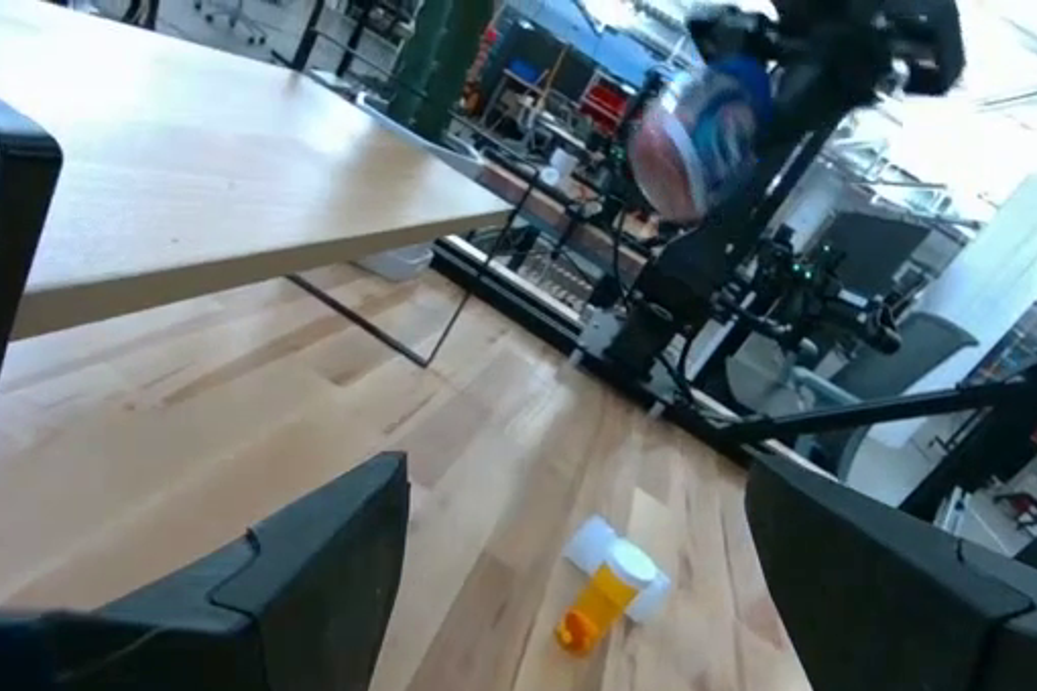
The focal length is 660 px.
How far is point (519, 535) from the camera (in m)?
0.41
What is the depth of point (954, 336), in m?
1.98
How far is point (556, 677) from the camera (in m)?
0.33
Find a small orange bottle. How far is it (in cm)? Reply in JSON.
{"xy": [625, 576], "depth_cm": 32.3}
